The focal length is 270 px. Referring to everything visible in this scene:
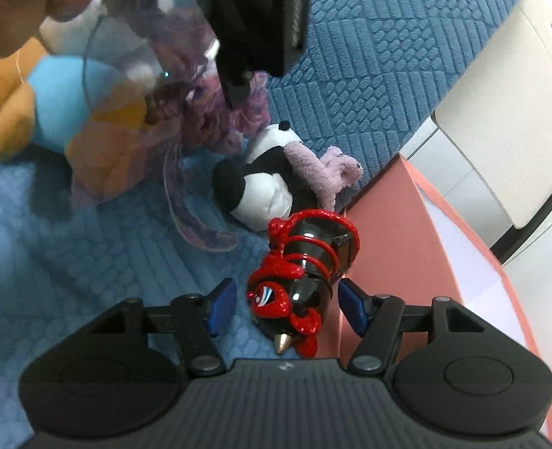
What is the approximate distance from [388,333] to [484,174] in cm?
37.1

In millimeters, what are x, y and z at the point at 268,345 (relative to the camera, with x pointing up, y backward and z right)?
(-75, -160, -5)

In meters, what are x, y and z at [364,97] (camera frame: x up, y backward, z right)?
(0.121, -0.233, 0.083)

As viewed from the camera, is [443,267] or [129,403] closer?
[129,403]

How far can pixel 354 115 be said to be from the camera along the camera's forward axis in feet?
0.794

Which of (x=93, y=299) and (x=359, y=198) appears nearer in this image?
(x=93, y=299)

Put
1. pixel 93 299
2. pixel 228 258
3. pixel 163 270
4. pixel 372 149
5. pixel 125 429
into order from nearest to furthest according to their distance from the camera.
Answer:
1. pixel 125 429
2. pixel 93 299
3. pixel 163 270
4. pixel 228 258
5. pixel 372 149

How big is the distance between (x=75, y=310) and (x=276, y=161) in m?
0.170

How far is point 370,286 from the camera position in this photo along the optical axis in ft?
0.554

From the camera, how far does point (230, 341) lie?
14.9 centimetres

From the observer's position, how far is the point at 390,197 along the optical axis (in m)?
0.214

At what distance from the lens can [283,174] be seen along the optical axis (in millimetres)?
211

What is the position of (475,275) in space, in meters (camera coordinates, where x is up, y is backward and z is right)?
(-0.081, -0.348, 0.314)

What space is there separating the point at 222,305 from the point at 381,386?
0.235ft

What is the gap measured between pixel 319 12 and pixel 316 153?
143mm

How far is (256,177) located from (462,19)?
0.271 m

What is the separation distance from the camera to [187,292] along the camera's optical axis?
154 mm

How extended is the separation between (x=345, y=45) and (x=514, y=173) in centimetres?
32.1

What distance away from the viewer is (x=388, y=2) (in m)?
0.185

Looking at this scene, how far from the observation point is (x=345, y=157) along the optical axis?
22.9 cm

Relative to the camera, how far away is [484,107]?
0.257m

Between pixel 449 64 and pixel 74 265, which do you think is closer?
pixel 74 265

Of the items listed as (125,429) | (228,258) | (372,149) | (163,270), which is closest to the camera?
(125,429)
